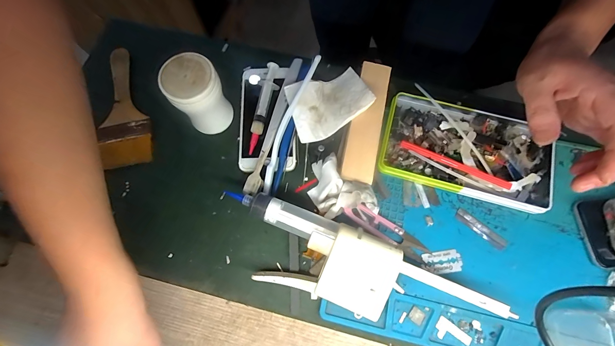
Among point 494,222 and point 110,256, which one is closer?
point 110,256

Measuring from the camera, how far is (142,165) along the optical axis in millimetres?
337

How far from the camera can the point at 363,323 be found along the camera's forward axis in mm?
287

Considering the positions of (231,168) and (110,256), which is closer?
(110,256)

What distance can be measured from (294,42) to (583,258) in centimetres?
126.2

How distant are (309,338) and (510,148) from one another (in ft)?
0.98

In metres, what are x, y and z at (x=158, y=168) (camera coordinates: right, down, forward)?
(-0.174, -0.006, 0.339)

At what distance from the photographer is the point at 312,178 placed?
33.4 centimetres

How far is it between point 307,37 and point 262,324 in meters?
1.27

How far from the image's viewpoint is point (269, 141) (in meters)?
0.32

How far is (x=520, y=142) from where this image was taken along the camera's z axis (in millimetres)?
328

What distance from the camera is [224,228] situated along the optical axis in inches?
12.57

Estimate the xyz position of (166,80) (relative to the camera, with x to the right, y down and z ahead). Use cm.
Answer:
(-13.1, -8.7, 27.2)

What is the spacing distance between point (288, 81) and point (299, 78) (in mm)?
15

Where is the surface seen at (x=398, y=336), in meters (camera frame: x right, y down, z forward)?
(0.088, 0.159, 0.283)

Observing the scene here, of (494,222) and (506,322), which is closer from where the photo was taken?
(506,322)

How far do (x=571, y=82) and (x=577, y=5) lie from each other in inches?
3.91

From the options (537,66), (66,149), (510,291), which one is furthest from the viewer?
(510,291)

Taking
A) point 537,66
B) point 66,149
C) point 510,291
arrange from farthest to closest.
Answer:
1. point 510,291
2. point 537,66
3. point 66,149

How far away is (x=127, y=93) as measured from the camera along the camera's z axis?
13.84 inches

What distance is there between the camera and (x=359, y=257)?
25.2cm

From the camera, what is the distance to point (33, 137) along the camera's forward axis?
165 millimetres

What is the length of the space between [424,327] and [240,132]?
0.28 metres
